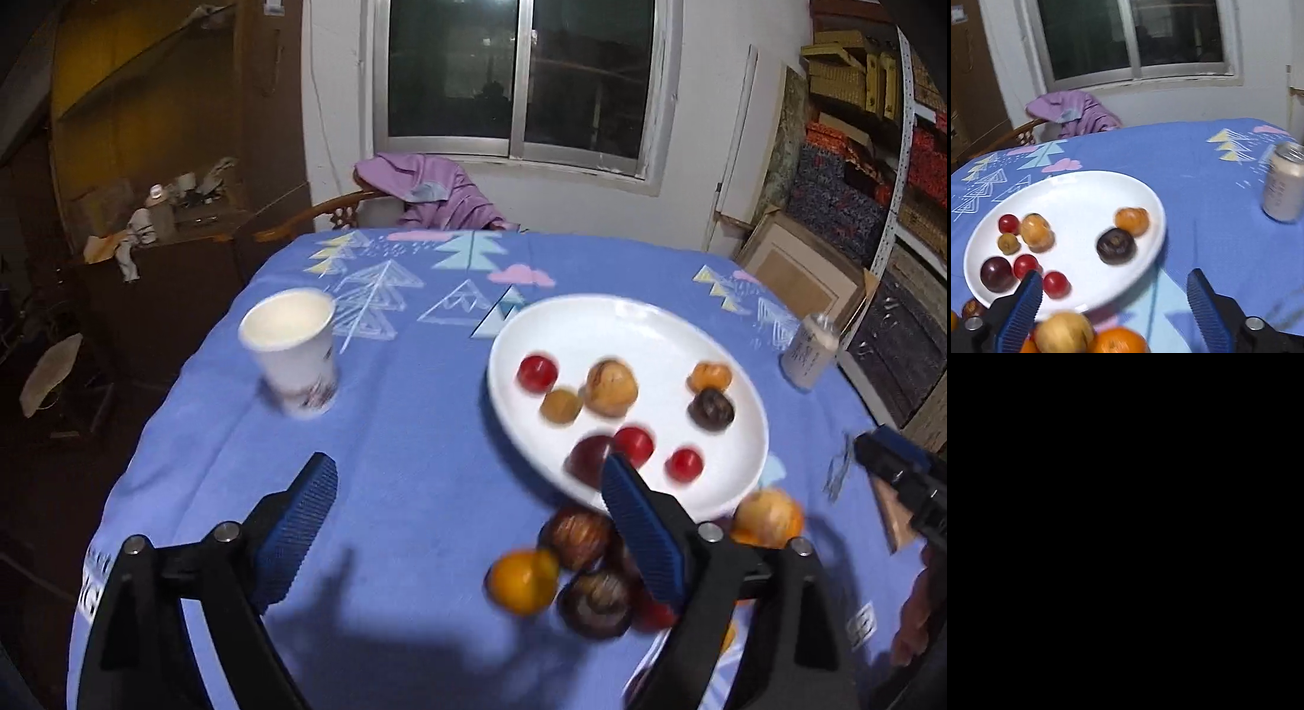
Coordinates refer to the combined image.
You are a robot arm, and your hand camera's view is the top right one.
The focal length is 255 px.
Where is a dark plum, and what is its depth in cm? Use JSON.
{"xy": [997, 274], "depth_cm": 24.7}
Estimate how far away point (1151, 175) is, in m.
0.421
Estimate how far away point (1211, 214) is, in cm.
32.1
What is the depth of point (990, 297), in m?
0.235
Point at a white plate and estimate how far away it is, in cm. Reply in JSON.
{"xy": [1082, 199], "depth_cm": 37.9}
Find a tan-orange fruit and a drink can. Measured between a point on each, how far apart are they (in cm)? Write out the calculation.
Tan-orange fruit: at (1035, 231), depth ≈ 29.7 cm
Drink can: at (1286, 188), depth ≈ 25.1 cm
Offset in the image plane ≈ 30.4 cm
Depth offset = 29.7 - 25.1 = 4.6 cm
Straight-line distance = √(offset in the image plane² + depth offset²) = √(30.4² + 4.6²) = 30.7 cm
